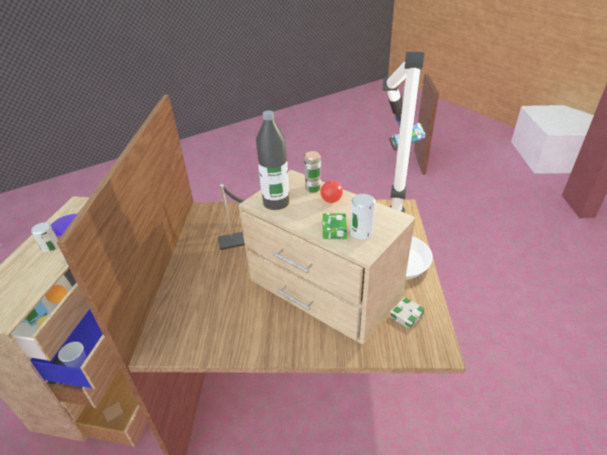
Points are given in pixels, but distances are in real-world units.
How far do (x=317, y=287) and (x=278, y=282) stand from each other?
0.602ft

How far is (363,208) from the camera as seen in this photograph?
1195mm

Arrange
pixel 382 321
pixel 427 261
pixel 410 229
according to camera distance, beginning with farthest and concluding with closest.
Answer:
pixel 427 261
pixel 382 321
pixel 410 229

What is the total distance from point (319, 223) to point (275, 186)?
0.578 ft

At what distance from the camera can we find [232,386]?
7.170 feet

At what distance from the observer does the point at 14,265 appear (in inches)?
70.60

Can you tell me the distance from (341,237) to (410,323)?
0.400 metres

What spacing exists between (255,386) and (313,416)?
332 millimetres

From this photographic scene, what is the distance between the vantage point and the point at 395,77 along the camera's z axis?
167.4cm

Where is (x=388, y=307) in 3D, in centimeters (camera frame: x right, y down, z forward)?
(28.3, 26.8, 146.2)

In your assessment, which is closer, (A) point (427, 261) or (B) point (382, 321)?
(B) point (382, 321)

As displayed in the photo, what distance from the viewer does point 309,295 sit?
142.1 cm

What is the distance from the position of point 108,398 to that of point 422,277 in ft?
5.349

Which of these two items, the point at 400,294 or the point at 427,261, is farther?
the point at 427,261

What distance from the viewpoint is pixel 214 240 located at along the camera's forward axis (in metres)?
1.833

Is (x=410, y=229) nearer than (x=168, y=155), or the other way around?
(x=410, y=229)

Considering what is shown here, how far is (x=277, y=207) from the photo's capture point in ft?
4.575

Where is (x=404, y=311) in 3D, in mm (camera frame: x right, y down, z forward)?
(340, 281, 1465)

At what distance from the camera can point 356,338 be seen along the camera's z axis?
4.533 ft

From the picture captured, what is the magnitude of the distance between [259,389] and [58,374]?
2.976 ft

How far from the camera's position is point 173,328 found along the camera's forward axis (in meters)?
1.475

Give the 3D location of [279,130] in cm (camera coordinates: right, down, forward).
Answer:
(-6.9, -28.1, 126.8)

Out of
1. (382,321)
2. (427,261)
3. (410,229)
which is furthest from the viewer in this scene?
(427,261)
